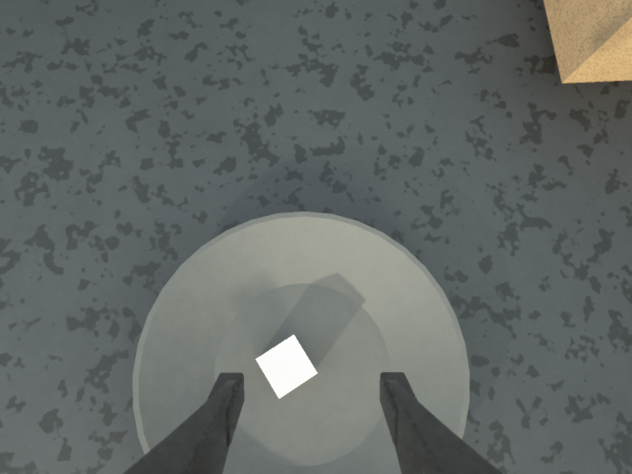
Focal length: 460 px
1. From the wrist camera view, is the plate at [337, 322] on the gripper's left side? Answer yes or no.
No.
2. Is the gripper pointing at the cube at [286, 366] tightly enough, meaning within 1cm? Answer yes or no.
No.
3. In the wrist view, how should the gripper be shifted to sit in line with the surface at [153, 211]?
Left 9.5cm, then up 5.1cm.
